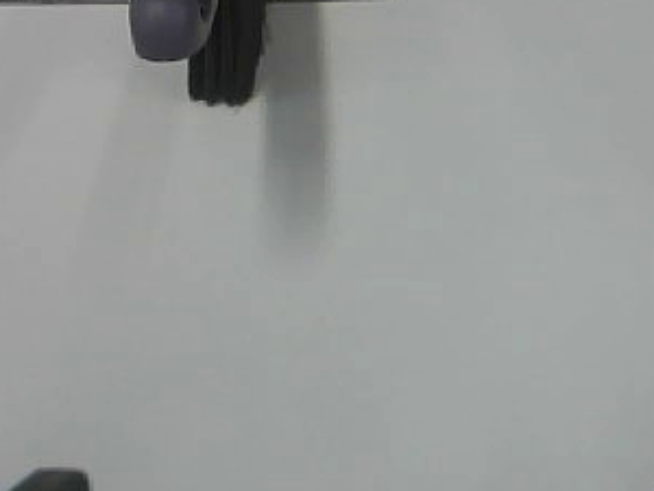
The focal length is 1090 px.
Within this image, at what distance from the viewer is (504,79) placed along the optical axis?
578 millimetres

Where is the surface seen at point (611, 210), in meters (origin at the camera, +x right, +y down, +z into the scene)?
(0.133, -0.016, 0.505)

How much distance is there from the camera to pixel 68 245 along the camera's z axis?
50.9 centimetres

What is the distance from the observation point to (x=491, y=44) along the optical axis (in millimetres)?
601

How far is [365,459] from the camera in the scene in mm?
418

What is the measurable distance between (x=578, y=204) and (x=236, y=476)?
0.21 meters

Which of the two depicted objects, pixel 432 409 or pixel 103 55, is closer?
pixel 432 409

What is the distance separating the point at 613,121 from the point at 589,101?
19 mm

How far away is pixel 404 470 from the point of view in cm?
41.4

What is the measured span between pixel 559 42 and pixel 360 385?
0.26m

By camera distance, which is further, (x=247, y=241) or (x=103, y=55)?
(x=103, y=55)

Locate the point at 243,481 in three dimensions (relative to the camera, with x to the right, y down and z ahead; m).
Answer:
(-0.032, 0.090, 0.415)

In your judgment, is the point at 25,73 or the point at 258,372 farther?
the point at 25,73

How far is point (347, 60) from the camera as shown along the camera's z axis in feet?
1.96

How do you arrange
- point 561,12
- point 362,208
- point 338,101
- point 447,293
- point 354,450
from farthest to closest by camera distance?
point 561,12 → point 338,101 → point 362,208 → point 447,293 → point 354,450

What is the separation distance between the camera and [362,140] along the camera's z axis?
1.806ft

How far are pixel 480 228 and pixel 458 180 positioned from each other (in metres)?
0.04

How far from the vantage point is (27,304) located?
485mm

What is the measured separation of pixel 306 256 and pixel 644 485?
17.9 cm

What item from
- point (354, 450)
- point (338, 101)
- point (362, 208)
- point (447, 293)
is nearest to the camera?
point (354, 450)

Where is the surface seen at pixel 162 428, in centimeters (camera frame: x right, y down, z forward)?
(-6.5, 7.3, 43.5)

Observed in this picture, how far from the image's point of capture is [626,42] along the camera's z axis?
59.5cm

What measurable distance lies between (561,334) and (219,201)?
0.18 metres
